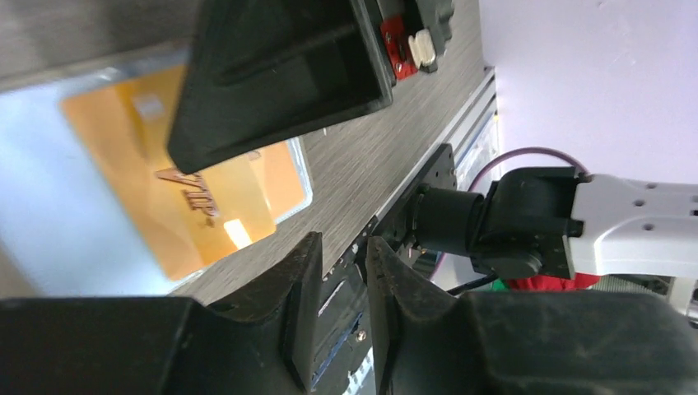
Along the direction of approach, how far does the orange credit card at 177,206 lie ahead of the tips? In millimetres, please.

14mm

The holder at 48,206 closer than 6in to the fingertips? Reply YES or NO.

YES

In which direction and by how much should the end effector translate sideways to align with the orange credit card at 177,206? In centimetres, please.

left 7.2cm

